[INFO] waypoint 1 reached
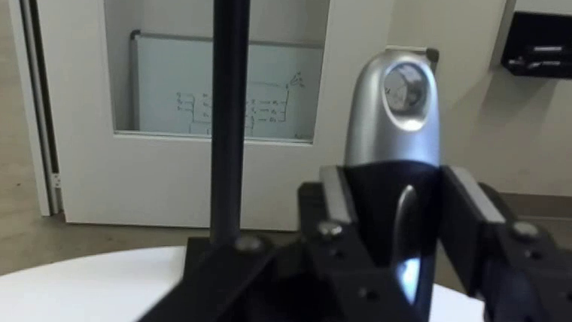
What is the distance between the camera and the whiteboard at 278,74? Approximately 5.7 feet.
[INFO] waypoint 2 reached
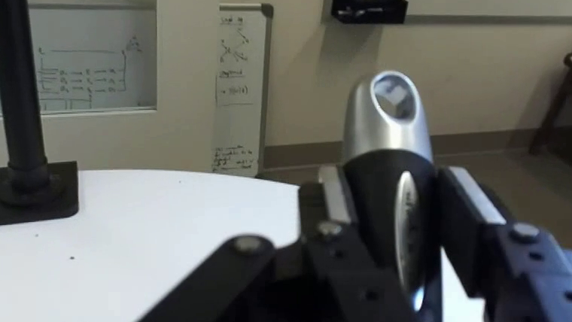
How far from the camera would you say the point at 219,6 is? Approximately 5.1 feet.
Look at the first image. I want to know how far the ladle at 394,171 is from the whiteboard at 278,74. Approximately 5.3 feet.
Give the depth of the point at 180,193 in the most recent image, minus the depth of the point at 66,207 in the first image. -4.3 feet.
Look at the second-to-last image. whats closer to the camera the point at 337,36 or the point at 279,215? The point at 337,36.
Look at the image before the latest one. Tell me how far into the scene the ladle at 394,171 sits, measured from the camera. Approximately 0.5 feet.
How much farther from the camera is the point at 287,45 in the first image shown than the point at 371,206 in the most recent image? 5.0 feet.
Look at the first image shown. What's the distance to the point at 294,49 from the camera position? Approximately 5.6 feet.
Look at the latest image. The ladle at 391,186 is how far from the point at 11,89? Approximately 1.3 feet.
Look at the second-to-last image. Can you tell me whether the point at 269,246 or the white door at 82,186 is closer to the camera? The point at 269,246.
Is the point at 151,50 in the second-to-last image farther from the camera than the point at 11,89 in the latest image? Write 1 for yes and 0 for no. 1
